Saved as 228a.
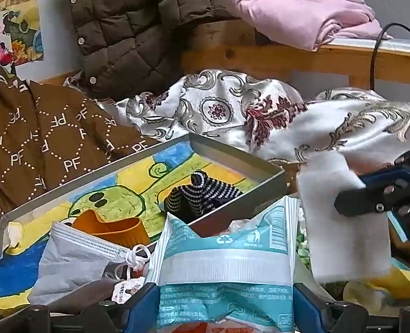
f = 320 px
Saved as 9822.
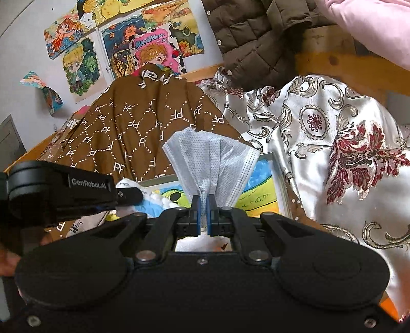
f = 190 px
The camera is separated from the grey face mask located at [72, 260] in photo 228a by 25.1 cm.
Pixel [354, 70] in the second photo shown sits 27.3 cm from the camera.
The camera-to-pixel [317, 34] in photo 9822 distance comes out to 35.8 cm.
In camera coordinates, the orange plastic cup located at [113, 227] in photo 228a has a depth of 33.4 cm.
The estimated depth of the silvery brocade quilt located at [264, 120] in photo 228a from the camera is 49.7 cm.
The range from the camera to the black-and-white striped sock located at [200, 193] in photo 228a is 33.4 cm.
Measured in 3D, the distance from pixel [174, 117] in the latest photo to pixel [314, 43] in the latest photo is 45.4 cm.
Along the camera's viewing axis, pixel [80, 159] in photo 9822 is 45.2 cm out.
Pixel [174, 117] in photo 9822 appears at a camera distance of 52.4 cm.
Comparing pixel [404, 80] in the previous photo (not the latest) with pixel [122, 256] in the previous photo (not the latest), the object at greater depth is pixel [404, 80] in the previous photo (not the latest).
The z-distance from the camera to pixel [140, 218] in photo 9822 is 8.6 cm.
